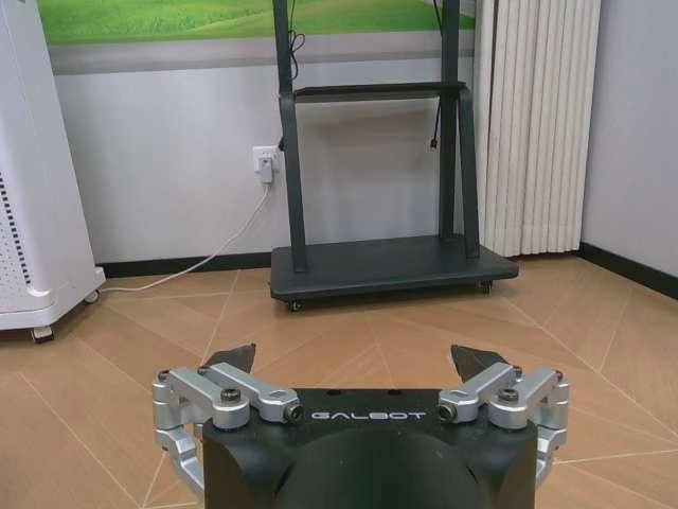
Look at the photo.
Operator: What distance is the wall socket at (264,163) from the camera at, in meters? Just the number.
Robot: 1.420
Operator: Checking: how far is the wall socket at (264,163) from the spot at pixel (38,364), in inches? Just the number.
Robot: 33.9
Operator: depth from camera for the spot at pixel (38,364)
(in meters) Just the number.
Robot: 0.945
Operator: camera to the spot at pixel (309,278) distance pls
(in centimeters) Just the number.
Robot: 116.8
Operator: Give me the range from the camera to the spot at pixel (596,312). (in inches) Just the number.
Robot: 42.1
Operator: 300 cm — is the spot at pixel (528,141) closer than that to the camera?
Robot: yes
